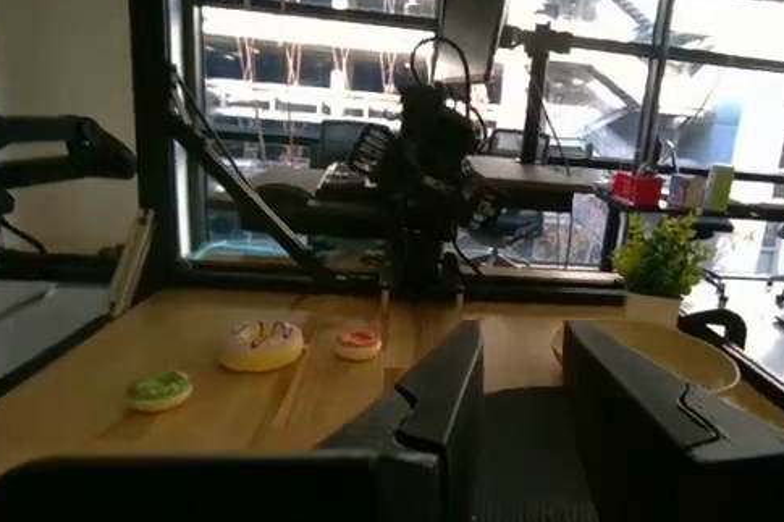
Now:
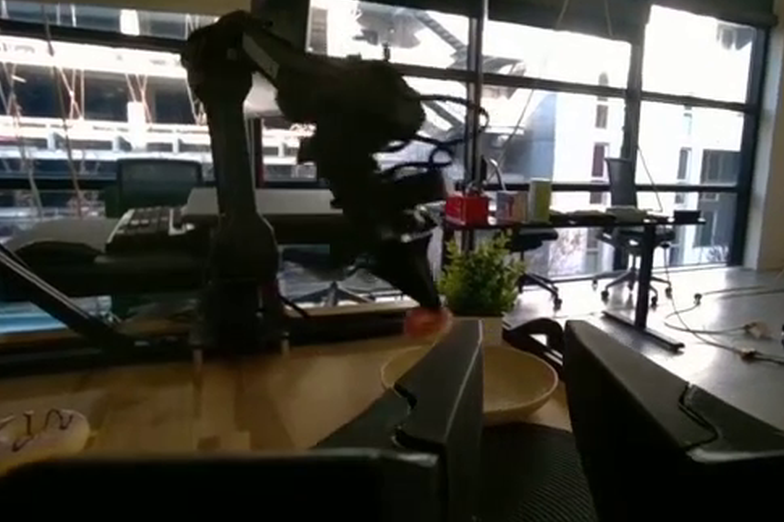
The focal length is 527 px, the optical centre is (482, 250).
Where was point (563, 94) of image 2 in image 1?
[757, 73]
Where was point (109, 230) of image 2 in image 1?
[318, 178]
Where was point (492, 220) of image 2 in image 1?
[663, 204]
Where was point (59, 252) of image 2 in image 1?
[282, 193]
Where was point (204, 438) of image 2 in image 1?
[387, 368]
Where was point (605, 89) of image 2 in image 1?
out of view
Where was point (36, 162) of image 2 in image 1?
[260, 120]
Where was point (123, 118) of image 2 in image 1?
[327, 85]
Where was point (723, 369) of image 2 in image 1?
out of view
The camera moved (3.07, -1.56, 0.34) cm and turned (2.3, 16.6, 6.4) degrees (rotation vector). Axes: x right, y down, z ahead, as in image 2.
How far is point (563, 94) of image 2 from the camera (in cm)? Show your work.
Match in image 1: (757, 73)
Lens distortion: small
With the camera's turn undone = (757, 73) rotated by (-2.3, -16.6, -6.4) degrees = (565, 93)
Shift in x = 565 - 563 = 2 px, too small to triangulate
Estimated depth ≈ 393.4 cm
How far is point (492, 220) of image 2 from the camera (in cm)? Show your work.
Match in image 1: (663, 204)
Lens distortion: small
With the camera's turn undone = (663, 204) rotated by (-2.3, -16.6, -6.4) degrees = (499, 217)
Shift in x = 499 - 492 = 7 px, too small to triangulate
Estimated depth ≈ 260.0 cm
